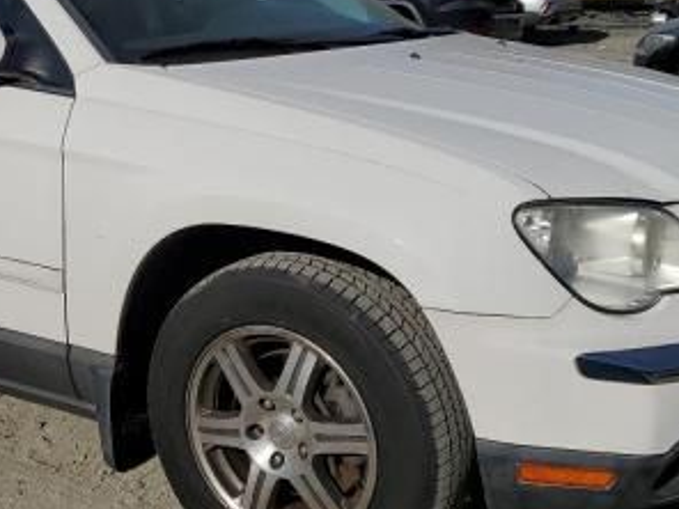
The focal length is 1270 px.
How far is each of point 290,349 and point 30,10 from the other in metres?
1.19

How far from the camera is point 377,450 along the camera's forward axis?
112 inches

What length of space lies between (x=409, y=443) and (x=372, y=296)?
12.9 inches

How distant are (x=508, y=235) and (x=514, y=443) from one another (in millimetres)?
443

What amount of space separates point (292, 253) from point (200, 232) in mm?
250

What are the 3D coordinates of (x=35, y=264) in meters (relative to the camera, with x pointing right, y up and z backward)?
(-0.79, -0.03, -3.24)

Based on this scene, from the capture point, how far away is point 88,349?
10.6 ft

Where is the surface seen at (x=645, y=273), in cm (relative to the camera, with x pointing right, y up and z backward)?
(65, -4, -281)

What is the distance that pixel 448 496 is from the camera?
2.83 meters

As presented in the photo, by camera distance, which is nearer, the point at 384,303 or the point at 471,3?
the point at 384,303

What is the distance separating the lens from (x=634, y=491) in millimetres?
2775

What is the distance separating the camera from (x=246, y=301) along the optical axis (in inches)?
116

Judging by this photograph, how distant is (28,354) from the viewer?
10.9 feet

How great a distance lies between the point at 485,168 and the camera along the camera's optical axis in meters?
2.77

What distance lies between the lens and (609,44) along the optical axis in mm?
17214

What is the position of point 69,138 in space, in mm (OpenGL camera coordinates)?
(-679, 293, -3141)

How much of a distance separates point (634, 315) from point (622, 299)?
0.04 m

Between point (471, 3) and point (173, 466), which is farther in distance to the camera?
point (471, 3)

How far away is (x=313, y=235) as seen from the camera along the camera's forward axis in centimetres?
285

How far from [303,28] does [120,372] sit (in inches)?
49.1
